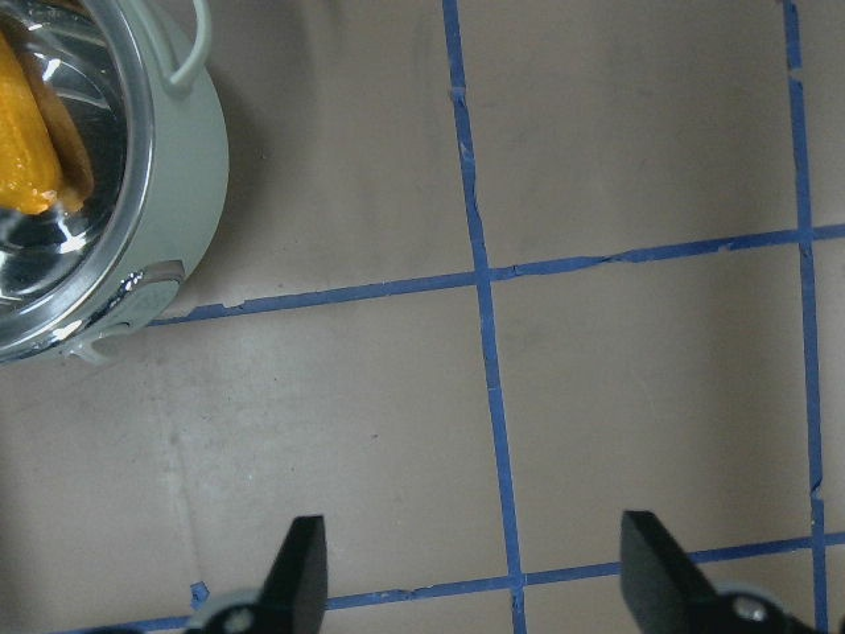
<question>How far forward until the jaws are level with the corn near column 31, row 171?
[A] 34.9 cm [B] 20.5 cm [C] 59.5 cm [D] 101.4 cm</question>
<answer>[B]</answer>
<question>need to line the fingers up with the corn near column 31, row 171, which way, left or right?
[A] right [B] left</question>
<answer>[B]</answer>
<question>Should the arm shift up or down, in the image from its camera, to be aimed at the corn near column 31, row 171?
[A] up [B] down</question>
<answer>[A]</answer>
